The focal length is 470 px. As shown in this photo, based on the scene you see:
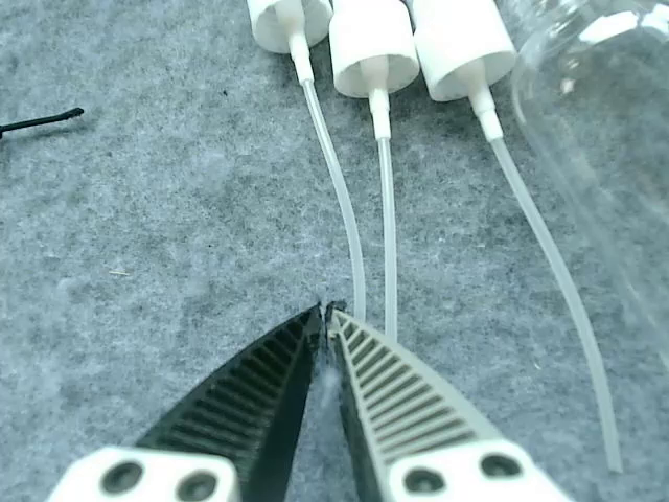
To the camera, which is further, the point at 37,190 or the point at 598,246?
the point at 37,190

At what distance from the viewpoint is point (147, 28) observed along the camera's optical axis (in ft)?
0.503

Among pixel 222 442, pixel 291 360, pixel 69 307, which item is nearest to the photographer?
pixel 222 442

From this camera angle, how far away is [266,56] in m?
0.145

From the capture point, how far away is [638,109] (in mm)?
125

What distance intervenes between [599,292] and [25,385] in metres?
0.176

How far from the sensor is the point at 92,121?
6.12 inches

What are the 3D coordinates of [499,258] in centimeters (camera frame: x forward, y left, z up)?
(13.0, -4.5, -0.2)

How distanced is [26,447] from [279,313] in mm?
96

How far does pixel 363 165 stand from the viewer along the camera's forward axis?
0.138m

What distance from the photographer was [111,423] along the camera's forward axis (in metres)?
0.148

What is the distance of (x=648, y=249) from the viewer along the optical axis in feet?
0.403

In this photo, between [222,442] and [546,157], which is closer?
[222,442]

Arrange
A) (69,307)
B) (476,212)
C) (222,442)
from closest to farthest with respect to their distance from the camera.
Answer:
1. (222,442)
2. (476,212)
3. (69,307)

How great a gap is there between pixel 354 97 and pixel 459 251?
54mm

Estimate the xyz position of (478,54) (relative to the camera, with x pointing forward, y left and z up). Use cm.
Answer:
(11.3, -3.4, 4.6)

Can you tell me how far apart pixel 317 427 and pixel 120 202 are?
93mm

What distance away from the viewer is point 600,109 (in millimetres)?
127

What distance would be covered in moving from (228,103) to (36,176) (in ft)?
0.233

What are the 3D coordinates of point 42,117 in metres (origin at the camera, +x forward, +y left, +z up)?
(0.153, 0.094, 0.043)

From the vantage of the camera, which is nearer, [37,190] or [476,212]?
[476,212]

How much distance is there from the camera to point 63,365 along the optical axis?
15.2 centimetres

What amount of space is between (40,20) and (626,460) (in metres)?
0.224
